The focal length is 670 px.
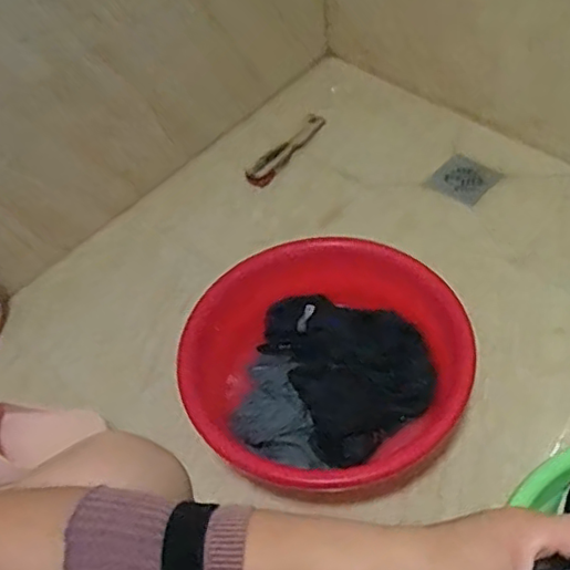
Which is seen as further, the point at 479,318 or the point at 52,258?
the point at 52,258

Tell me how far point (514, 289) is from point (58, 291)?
72.5 cm

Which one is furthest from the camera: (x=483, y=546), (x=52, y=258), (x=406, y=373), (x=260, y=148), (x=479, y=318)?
(x=260, y=148)

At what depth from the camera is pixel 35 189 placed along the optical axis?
3.505ft

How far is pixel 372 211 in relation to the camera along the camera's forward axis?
1168 millimetres

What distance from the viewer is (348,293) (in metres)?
0.954

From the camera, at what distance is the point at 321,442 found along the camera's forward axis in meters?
0.848

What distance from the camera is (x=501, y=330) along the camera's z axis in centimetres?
99.9

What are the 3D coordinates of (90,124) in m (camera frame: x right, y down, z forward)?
(-0.291, -0.238, 1.073)

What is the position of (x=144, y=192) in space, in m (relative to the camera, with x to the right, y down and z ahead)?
(-0.241, -0.157, 1.212)

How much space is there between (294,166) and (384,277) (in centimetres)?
35.5

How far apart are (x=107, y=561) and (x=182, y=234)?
902mm

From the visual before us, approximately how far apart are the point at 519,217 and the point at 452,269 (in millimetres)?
163

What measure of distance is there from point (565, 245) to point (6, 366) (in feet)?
2.932

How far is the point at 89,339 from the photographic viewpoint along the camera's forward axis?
1.050 m

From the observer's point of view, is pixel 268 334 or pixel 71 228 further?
pixel 71 228

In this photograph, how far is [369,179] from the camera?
1.199m

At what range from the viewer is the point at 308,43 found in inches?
53.08

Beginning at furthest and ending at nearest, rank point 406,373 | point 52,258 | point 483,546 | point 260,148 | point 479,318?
point 260,148 > point 52,258 > point 479,318 > point 406,373 > point 483,546

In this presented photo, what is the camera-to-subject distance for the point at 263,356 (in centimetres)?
94.8

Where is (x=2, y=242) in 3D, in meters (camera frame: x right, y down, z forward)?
(-0.425, -0.060, 1.066)

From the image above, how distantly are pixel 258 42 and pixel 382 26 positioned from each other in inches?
10.08

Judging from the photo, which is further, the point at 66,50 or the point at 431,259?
the point at 431,259
